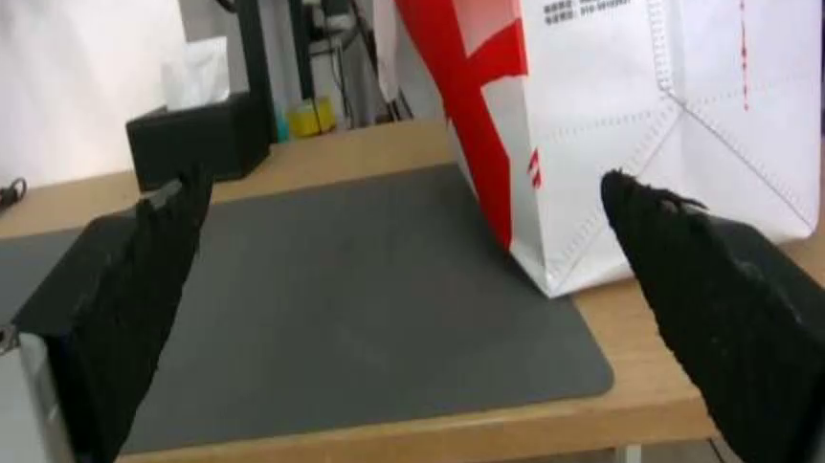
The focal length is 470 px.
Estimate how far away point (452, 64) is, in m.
0.390
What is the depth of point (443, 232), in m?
0.490
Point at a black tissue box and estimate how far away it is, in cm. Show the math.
Position in the image: (223, 137)
Edges: (132, 156), (268, 130)
Size in the image = √((268 - 132)² + (156 - 130)²) = 138 px
Physical size ≈ 23.6 cm
Distance = focal length · physical size / size in the image = 470 · 23.6 / 138 = 80.4 cm
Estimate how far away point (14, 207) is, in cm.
89.0
